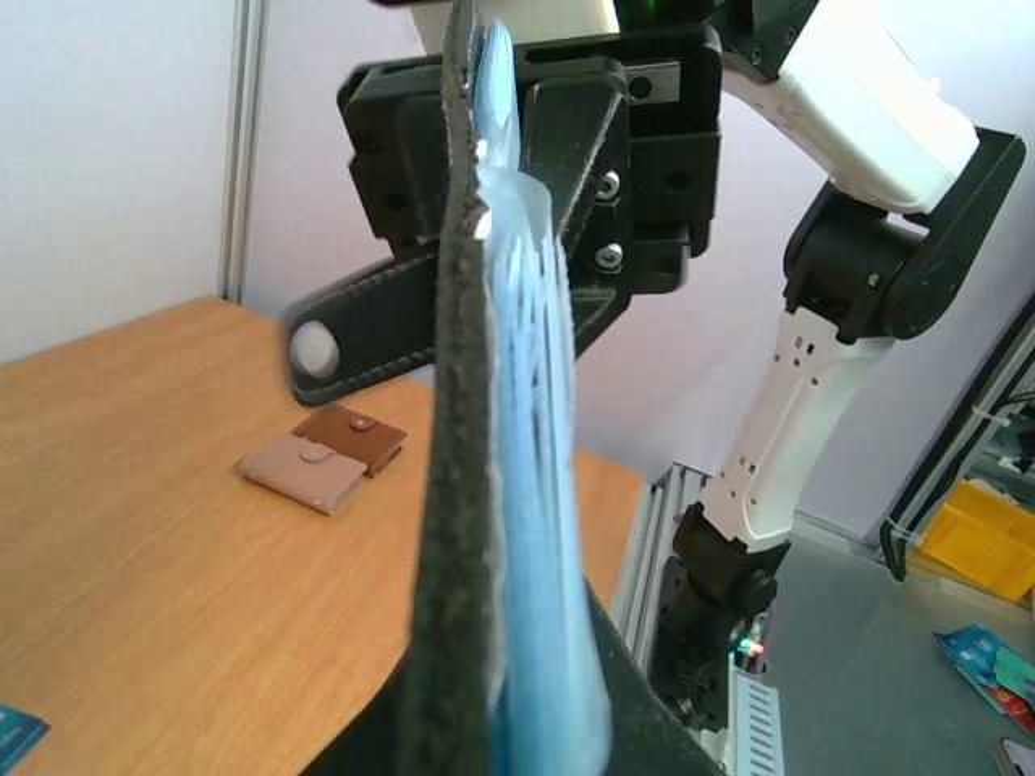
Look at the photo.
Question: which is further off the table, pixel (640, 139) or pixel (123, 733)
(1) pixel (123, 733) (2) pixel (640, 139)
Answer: 2

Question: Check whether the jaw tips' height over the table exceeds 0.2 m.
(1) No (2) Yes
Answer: 2

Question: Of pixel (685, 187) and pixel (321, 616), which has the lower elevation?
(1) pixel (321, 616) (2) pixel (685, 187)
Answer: 1

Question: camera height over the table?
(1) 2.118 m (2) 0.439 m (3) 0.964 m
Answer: 2

